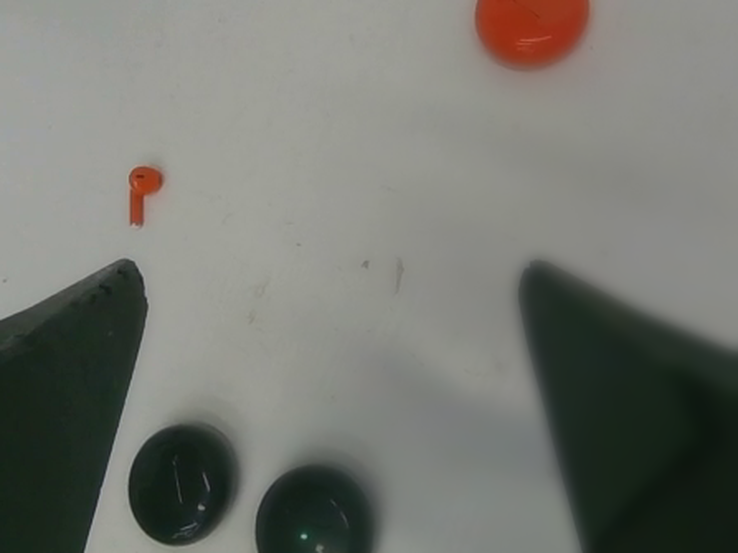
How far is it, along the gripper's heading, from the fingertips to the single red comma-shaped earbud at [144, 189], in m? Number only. 0.138
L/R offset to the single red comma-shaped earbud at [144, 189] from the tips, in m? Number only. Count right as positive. -0.101
